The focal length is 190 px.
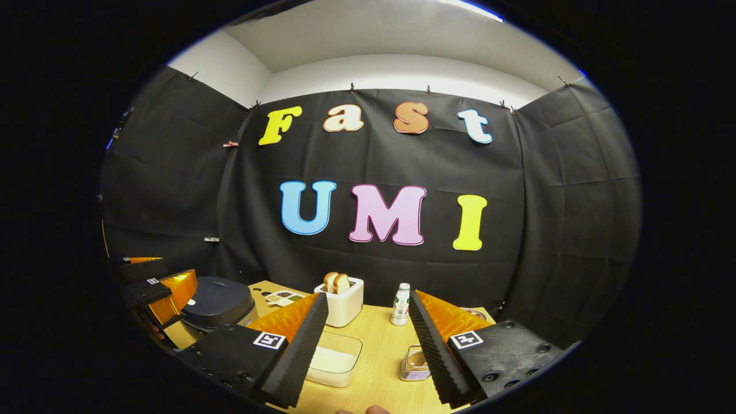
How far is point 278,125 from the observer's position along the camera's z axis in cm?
94.3

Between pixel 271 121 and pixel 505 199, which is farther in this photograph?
pixel 271 121

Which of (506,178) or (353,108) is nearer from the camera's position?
(506,178)

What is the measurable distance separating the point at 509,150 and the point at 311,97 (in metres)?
1.287

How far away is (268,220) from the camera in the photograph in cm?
91.6

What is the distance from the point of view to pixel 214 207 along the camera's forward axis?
852mm

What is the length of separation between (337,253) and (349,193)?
1.104 feet

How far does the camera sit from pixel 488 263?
77.4cm

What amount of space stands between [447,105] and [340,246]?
1.086m

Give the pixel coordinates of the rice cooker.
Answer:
(218, 305)

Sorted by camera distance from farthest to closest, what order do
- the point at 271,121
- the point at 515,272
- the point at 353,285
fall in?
the point at 271,121
the point at 515,272
the point at 353,285

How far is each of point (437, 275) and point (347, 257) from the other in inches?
17.79

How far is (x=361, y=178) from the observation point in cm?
88.2

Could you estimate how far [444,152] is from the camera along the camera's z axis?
0.845 metres

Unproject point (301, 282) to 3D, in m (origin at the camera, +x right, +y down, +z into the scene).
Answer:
(-0.362, 0.429, 0.871)

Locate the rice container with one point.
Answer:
(333, 356)

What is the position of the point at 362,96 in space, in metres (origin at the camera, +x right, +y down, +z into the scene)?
(-0.041, -0.779, 0.923)

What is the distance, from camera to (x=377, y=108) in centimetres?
90.4

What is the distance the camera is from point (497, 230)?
0.782 meters
